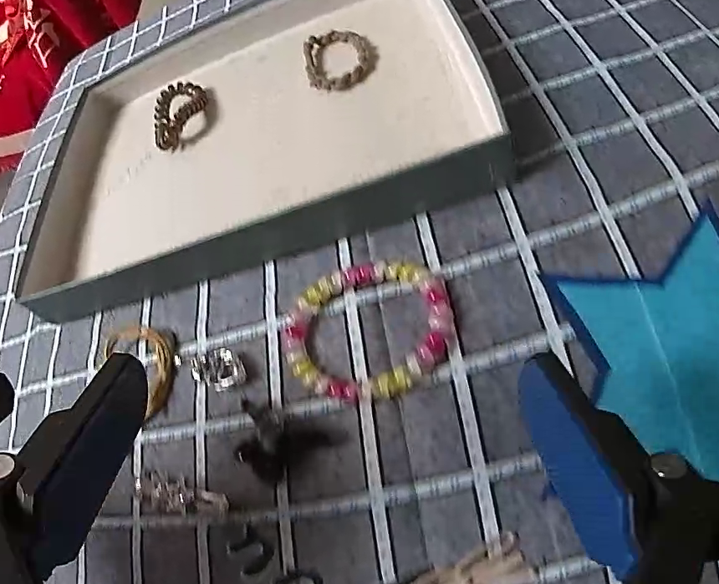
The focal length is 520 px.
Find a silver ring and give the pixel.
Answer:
(220,368)

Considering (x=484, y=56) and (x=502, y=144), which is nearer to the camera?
(x=502, y=144)

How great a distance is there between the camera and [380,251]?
232mm

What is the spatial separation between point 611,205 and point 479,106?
8.9cm

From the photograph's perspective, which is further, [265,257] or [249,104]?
[249,104]

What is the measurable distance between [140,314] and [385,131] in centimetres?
16.7

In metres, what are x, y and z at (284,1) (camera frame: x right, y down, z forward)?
(-0.053, -0.209, 0.326)

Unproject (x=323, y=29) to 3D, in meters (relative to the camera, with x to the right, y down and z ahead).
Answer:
(-0.024, -0.184, 0.328)

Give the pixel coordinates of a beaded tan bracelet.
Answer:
[339,59]

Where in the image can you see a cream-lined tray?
(277, 237)

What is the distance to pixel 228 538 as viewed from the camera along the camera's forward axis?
0.635ft

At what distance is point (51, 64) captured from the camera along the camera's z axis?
783 mm

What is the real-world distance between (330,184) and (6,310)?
27.2 cm

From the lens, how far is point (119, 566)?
0.200m

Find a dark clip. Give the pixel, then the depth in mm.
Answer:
(282, 444), 193 mm

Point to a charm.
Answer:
[143,348]

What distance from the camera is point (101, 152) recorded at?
0.358 metres

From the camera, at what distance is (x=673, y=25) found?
8.96 inches

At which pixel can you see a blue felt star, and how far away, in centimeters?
(687,353), 16.4 centimeters

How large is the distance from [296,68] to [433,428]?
0.245m

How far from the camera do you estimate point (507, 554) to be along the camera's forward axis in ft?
0.518

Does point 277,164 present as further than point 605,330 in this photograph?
Yes

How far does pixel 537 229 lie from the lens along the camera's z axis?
209 millimetres
